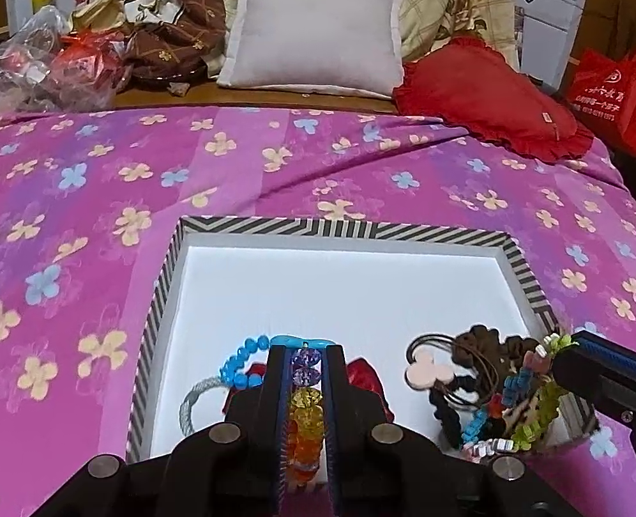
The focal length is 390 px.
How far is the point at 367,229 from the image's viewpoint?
1.191ft

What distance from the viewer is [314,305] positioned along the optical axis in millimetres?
328

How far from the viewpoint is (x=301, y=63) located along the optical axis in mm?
752

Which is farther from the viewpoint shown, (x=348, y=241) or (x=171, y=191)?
(x=171, y=191)

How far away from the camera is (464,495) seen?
0.205 ft

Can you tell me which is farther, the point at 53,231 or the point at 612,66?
the point at 612,66

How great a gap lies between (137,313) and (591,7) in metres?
1.463

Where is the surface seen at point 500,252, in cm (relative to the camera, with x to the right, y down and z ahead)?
(19.6, -0.7, 38.9)

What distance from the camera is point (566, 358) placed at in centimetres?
12.7

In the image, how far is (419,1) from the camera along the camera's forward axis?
822mm

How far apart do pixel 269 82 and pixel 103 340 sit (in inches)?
25.81

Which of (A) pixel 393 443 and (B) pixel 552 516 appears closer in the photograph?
(B) pixel 552 516

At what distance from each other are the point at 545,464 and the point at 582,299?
217 mm

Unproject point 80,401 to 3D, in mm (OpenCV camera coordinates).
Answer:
(-173, 105, 237)

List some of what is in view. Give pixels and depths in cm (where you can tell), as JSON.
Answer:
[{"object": "green bracelet", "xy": [532, 416]}, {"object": "striped box", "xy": [340, 232], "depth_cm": 36.3}]

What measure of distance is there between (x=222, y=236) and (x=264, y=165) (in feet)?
0.509

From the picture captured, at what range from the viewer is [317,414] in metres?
0.121

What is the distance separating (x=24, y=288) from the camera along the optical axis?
0.292m
